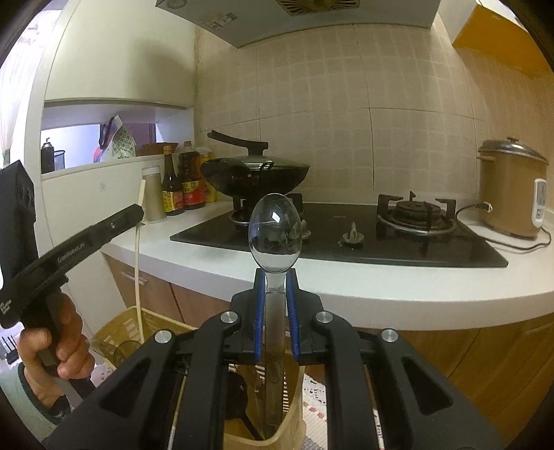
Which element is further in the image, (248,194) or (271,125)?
(271,125)

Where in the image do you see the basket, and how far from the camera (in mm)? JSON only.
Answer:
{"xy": [114, 329], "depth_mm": 147}

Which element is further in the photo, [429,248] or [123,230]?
[429,248]

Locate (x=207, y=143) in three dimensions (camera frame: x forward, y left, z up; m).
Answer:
(0.948, 0.332, 0.394)

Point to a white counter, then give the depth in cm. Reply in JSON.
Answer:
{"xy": [381, 291], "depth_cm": 23.1}

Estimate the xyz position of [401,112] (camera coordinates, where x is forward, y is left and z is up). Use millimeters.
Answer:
(596, -454, 407)

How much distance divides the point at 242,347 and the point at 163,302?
48.9 cm

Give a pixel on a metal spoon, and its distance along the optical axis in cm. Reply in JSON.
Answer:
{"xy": [275, 232], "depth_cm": 12.3}

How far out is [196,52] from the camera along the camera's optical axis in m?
0.810

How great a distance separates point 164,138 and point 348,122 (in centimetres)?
97.7

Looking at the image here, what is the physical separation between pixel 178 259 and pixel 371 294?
32.9 cm

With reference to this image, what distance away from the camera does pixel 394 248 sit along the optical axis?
33.5 cm

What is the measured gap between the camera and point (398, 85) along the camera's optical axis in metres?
0.563

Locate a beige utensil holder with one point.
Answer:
(294, 415)

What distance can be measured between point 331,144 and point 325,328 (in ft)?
2.541

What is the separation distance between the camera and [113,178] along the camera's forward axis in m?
0.582

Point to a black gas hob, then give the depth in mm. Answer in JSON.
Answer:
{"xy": [346, 239], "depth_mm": 357}

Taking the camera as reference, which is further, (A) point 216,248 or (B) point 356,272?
(A) point 216,248

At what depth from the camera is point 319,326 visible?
0.236ft

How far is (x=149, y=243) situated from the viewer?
46.3 cm

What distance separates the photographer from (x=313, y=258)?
0.339m

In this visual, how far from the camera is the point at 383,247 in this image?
34.1 centimetres

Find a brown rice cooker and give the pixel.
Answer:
(509, 194)
